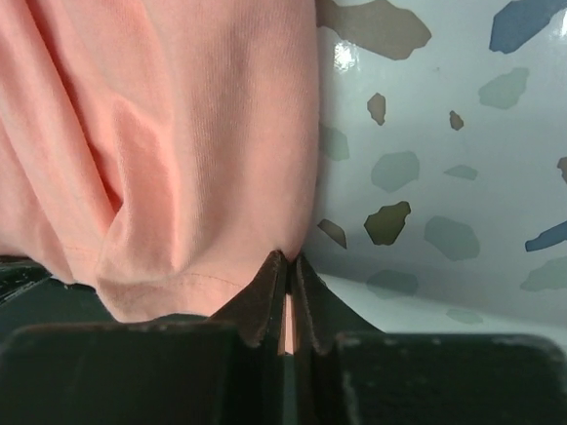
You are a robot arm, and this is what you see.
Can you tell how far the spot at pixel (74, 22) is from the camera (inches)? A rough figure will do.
4 in
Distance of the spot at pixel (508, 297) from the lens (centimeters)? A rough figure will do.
12 cm
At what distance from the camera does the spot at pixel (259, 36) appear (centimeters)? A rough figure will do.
9 cm
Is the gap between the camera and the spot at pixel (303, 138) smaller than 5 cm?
no
